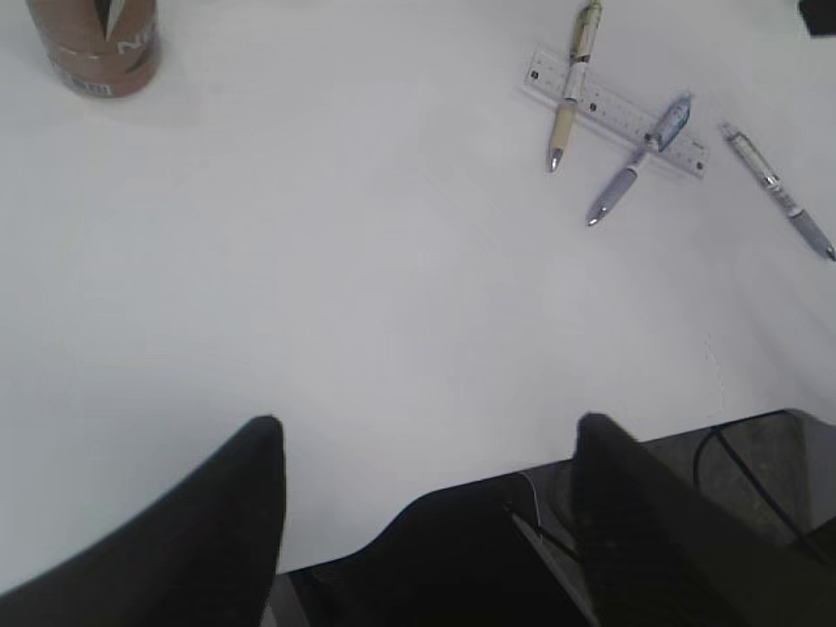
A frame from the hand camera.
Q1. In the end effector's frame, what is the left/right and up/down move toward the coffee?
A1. left by 15.2cm, up by 7.2cm

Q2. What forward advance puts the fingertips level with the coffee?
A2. 22.4cm

